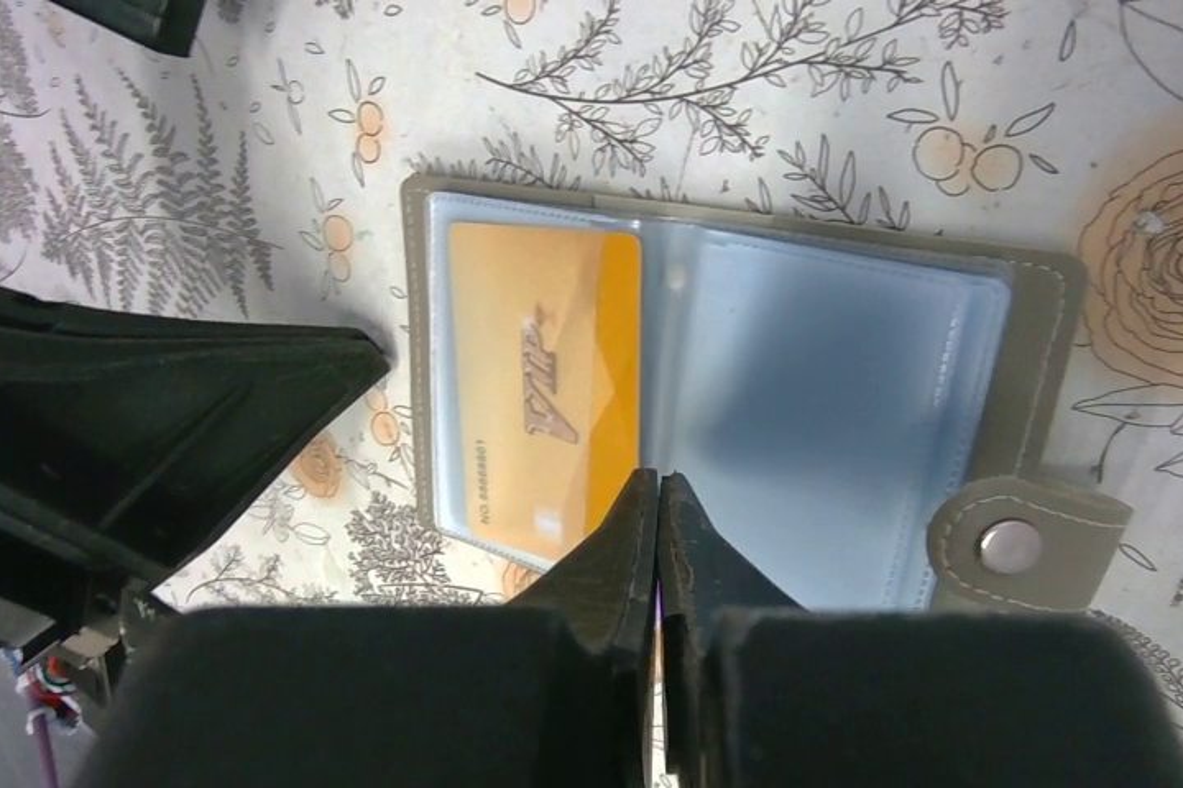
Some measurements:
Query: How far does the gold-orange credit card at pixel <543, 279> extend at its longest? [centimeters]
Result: My estimate is 9.0 cm.
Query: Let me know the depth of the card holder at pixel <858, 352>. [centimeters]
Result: Maybe 14.5 cm.
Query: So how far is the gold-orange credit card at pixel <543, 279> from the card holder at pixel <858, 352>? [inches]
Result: My estimate is 3.1 in.
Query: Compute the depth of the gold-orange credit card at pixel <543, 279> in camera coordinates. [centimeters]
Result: 17.4 cm.
